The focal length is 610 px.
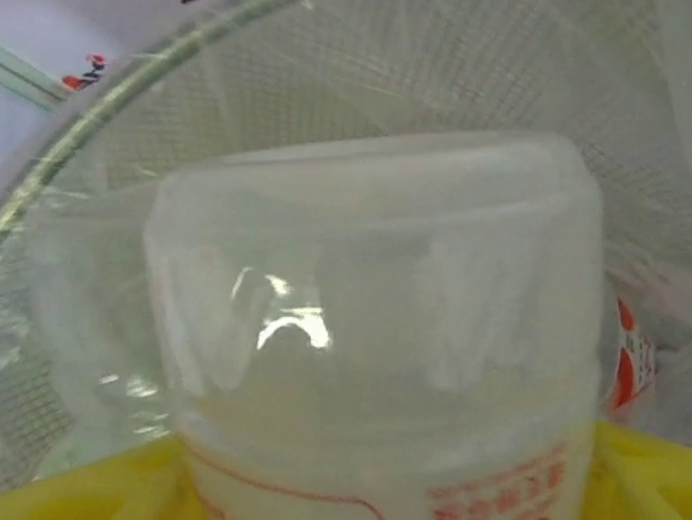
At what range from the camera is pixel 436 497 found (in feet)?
0.227

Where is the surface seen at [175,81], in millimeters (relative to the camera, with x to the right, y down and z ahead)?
(-44, -46, 158)

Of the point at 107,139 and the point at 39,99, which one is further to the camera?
the point at 39,99

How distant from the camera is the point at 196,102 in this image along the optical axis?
16.0 cm

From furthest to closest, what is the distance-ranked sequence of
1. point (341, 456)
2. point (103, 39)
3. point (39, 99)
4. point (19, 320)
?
point (39, 99)
point (103, 39)
point (19, 320)
point (341, 456)

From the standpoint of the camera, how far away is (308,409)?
72 millimetres

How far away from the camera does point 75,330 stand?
191mm

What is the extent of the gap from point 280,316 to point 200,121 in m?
0.105

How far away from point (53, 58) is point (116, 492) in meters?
0.739

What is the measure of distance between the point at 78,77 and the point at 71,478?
747 millimetres

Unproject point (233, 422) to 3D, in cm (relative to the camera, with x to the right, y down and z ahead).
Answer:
(-1.3, 1.9, 7.6)

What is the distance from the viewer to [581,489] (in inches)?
3.11

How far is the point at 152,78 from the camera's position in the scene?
15.8cm

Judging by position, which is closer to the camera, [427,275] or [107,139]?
[427,275]

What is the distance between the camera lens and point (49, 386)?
19.3cm

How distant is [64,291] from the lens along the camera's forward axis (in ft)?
0.613

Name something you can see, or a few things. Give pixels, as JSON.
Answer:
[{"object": "red-labelled bottle", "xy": [627, 364]}]
